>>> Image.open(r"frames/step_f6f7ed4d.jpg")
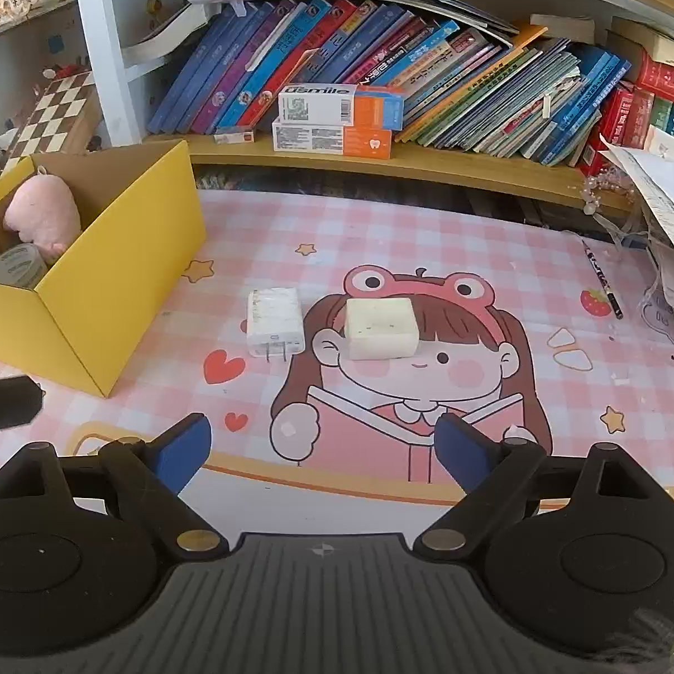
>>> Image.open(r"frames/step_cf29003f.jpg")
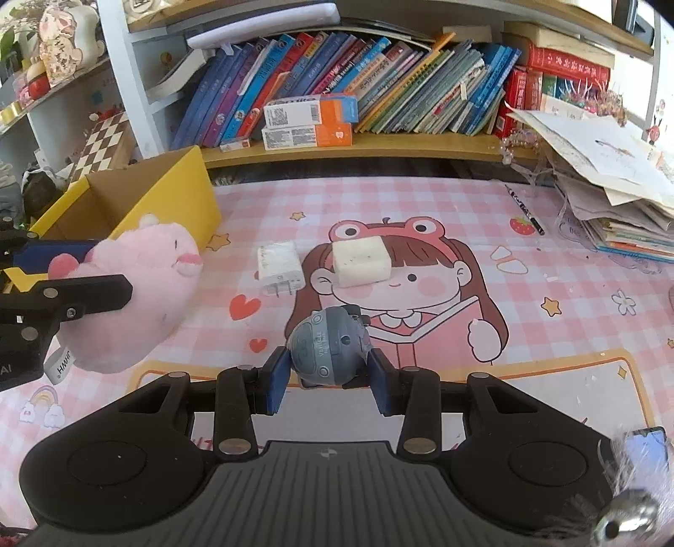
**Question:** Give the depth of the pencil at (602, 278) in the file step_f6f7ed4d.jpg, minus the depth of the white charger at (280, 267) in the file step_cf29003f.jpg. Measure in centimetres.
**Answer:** 7.1 cm

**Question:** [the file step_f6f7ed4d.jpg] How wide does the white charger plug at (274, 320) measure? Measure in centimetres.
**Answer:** approx. 4.3 cm

